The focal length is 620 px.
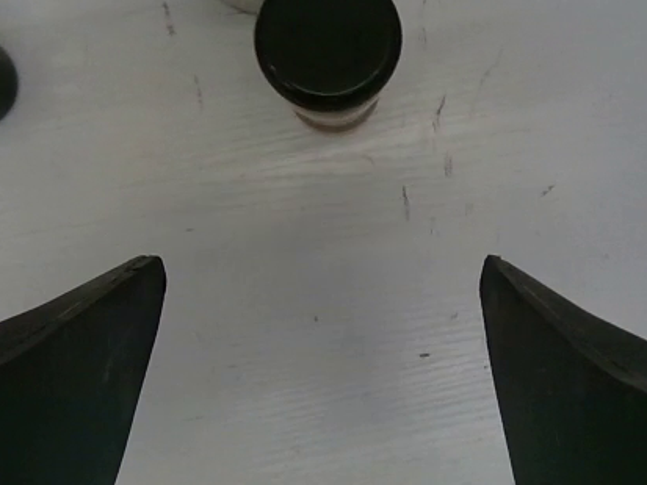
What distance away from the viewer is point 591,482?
8.8 cm

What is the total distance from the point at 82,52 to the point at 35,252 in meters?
0.092

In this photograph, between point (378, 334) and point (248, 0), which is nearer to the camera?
point (248, 0)

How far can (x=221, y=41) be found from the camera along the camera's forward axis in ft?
0.879

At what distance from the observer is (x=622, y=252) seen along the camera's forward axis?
0.272m

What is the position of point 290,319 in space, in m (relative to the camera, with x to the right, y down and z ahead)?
(-0.015, 0.035, 0.279)

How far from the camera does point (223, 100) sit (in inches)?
10.65

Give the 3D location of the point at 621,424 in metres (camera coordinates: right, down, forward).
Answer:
(0.038, 0.023, 0.078)

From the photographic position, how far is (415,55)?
0.873ft

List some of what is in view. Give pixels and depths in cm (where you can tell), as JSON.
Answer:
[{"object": "white counter", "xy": [597, 133], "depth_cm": 26.7}, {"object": "small clear black-capped jar", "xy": [328, 38]}]

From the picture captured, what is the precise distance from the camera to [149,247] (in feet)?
0.911

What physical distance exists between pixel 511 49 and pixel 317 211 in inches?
4.44

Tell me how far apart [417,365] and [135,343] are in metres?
0.169

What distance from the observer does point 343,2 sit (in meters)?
0.163

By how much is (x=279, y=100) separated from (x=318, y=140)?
24mm

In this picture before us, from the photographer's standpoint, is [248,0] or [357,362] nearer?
[248,0]

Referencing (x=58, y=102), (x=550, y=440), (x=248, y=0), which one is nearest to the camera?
(x=550, y=440)

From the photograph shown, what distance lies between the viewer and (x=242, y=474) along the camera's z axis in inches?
11.29
